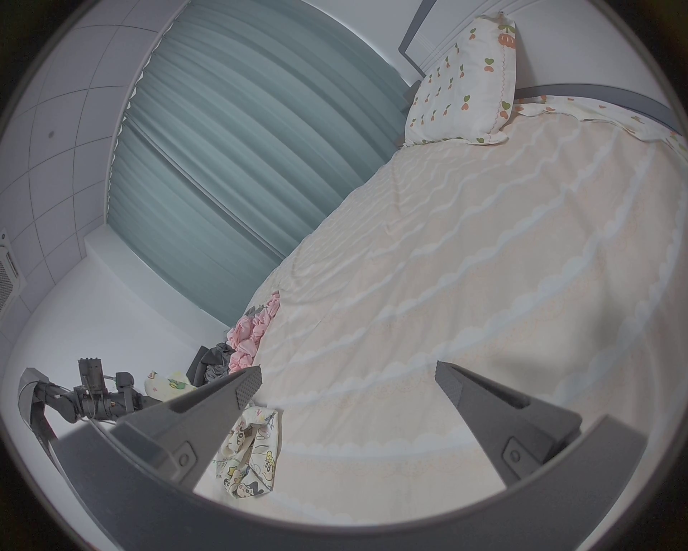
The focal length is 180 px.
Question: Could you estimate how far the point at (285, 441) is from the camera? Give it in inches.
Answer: Close to 8.3 in.

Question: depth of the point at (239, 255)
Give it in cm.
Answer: About 166.5 cm from the camera.

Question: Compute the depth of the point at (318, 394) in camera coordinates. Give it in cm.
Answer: The camera is 23.5 cm from the point at (318, 394).

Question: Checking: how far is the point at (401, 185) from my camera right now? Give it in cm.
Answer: The camera is 50.2 cm from the point at (401, 185).

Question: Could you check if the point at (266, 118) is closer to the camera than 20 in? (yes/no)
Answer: no

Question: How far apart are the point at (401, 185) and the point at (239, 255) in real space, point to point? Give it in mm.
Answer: It comes to 1667 mm.

